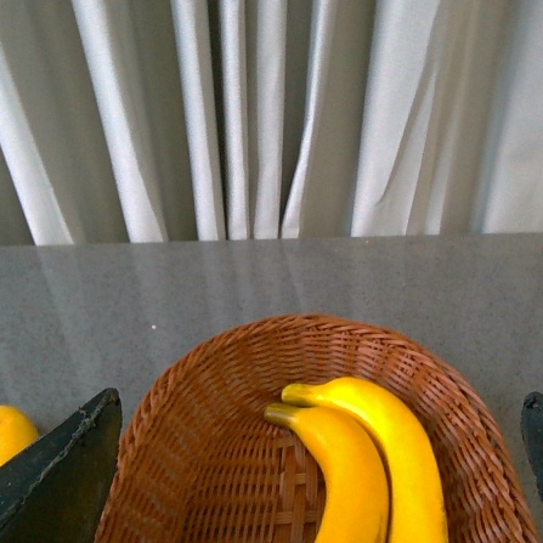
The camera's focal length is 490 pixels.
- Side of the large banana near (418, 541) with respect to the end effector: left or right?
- That's right.
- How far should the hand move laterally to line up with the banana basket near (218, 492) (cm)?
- 5.2 centimeters left.
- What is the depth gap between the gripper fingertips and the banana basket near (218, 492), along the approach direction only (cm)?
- Looks like 14.5 centimeters.
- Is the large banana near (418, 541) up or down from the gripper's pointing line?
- Move down.
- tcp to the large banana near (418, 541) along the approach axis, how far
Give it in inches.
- About 3.2 inches along the axis.
